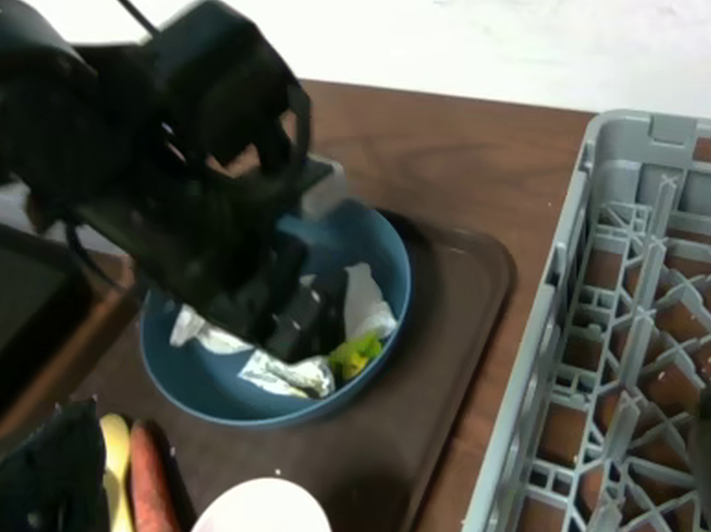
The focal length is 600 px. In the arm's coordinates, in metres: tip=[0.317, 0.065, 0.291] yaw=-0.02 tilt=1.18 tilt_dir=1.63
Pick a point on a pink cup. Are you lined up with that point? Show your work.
Pink cup: pixel (262, 525)
Going straight down, the gripper lands: below the picture
Gap right in the picture ≈ -0.101 m
Gap up in the picture ≈ 0.053 m
Picture right, in the arm's axes = (cos(yaw), sin(yaw)) = (cos(-0.02), sin(-0.02)) = (1.000, -0.020)
Picture up, in the arm's axes = (-sin(yaw), cos(yaw)) = (0.020, 1.000)
Move = gap right × picture right + gap up × picture up = -0.101 × (1.000, -0.020) + 0.053 × (0.020, 1.000) = (-0.100, 0.055) m
New position = tip + move = (0.317, 0.065) + (-0.100, 0.055) = (0.217, 0.120) m
Distance to move = √((-0.100)² + 0.055²) = 0.114 m
Lined up (within 0.02 m)? 0.114 ≥ 0.02, so no
